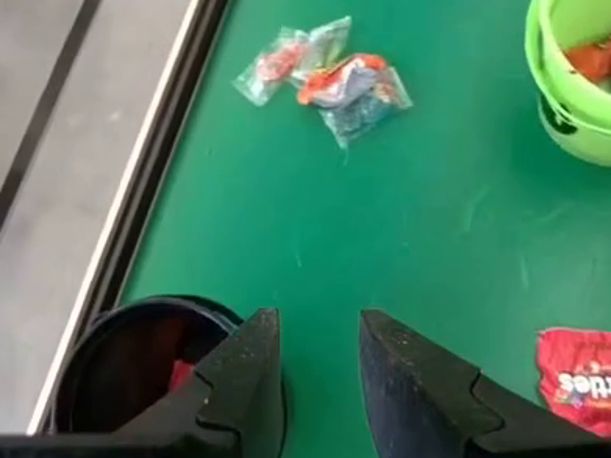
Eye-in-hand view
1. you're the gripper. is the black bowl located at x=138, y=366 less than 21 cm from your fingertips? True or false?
false
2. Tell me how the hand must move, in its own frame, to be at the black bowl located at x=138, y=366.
left: 11.7 cm; down: 16.8 cm; forward: 23.7 cm
